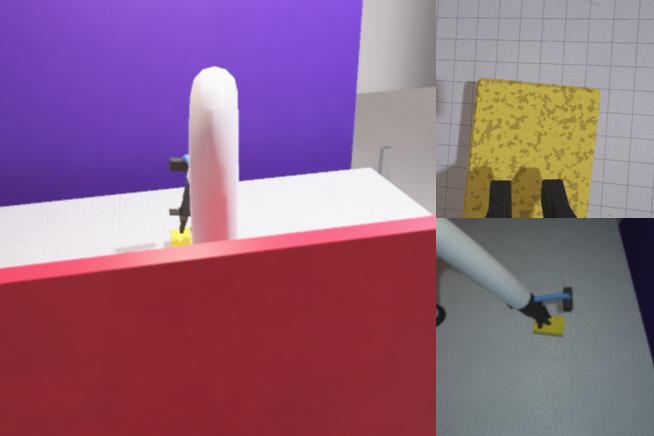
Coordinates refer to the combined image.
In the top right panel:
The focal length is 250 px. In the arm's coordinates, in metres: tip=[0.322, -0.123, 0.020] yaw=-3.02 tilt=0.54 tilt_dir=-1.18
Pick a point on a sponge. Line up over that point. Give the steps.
Sponge: at (531, 144)
Spot straight below the gripper: (528, 180)
Error right in the image ≈ 0.002 m
Error up in the image ≈ 0.019 m
Image right, in the arm's axes = (cos(yaw), sin(yaw)) = (cos(-3.02), sin(-3.02)) = (-0.993, -0.121)
Image up, in the arm's axes = (-sin(yaw), cos(yaw)) = (0.121, -0.993)
Move = error right × image right + error up × image up = 0.002 × (-0.993, -0.121) + 0.019 × (0.121, -0.993) = (0.000, -0.019) m
New position = tip + move = (0.322, -0.123) + (0.000, -0.019) = (0.322, -0.142) m
Length of the move = √(0.000² + (-0.019)²) = 0.019 m
Already lined up (within 0.02 m)? 0.019 < 0.02, so yes
